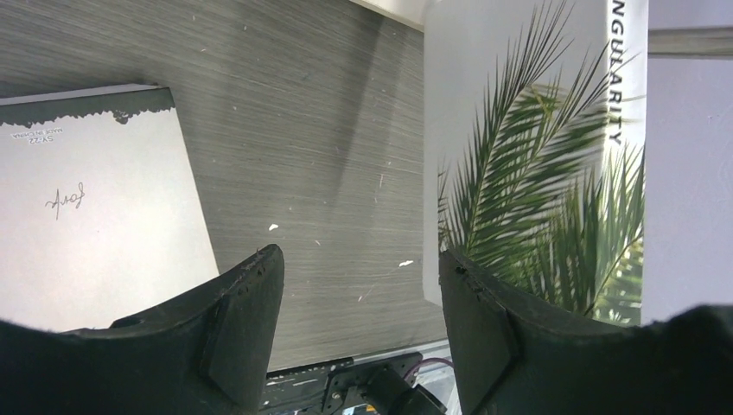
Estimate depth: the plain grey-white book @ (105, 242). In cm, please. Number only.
28.1
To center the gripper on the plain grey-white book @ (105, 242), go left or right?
left
